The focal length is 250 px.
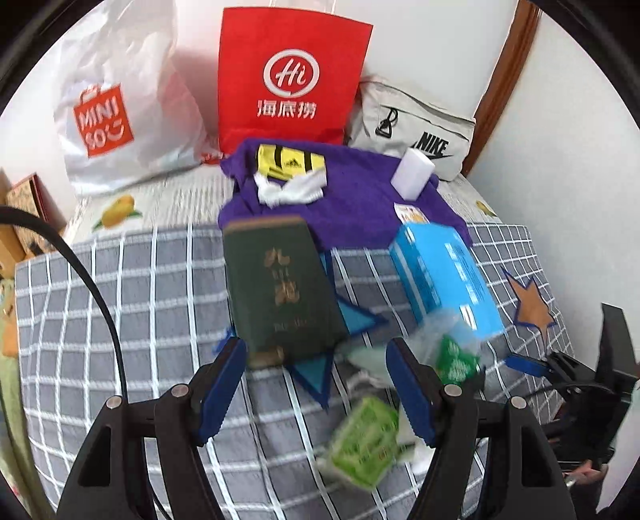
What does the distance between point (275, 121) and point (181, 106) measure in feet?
0.53

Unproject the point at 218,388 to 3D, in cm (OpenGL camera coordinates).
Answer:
(-3.5, -4.0, -7.7)

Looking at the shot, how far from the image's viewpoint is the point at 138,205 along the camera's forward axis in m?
0.28

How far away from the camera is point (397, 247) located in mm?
294

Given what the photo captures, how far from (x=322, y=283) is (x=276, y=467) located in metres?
0.16

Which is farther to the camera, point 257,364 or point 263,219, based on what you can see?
point 263,219

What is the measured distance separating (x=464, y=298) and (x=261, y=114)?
1.286 feet

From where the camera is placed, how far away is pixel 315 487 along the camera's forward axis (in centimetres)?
14.8

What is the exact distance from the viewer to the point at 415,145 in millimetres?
407

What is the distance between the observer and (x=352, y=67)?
11.09 inches

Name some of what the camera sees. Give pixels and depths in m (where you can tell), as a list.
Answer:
- purple cloth [360, 200]: 0.354 m
- crumpled white cloth [292, 190]: 0.297 m
- grey checked blanket [132, 288]: 0.205 m
- pale Nike pouch [416, 128]: 0.389 m
- light blue tissue box [444, 276]: 0.232 m
- white Miniso bag [120, 104]

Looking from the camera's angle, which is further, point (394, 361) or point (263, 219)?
point (263, 219)

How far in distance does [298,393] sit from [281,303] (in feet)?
0.28

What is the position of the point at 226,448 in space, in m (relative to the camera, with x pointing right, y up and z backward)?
(-0.071, -0.135, -0.152)

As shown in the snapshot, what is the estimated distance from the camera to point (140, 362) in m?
0.17

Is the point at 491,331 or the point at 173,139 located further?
the point at 173,139

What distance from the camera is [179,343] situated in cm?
19.4

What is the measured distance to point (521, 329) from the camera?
0.28 metres
